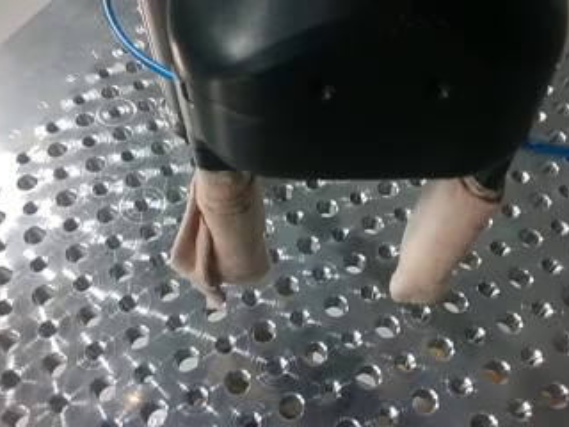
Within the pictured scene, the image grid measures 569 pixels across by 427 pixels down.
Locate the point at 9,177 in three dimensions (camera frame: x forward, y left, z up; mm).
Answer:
(237, 117, 15)

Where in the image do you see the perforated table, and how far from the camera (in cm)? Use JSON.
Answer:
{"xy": [57, 267], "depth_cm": 21.1}

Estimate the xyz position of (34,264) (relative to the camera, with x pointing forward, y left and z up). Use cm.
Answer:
(21.2, 9.6, -2.0)

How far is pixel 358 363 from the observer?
186 millimetres

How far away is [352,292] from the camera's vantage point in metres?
0.202

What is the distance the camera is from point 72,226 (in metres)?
0.222

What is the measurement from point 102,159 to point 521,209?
181mm

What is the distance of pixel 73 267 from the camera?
0.692ft

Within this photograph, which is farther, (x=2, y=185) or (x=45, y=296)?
(x=2, y=185)

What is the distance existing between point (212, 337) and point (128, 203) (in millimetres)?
71

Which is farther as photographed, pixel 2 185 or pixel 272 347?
pixel 2 185

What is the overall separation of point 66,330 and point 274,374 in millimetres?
77

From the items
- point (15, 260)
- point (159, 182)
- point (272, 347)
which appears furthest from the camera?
point (159, 182)

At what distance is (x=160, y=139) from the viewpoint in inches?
9.78

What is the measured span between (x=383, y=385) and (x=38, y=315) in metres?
0.126

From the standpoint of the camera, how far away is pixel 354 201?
0.744 ft

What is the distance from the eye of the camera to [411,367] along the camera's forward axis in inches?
7.30

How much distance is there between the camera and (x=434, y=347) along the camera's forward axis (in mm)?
189
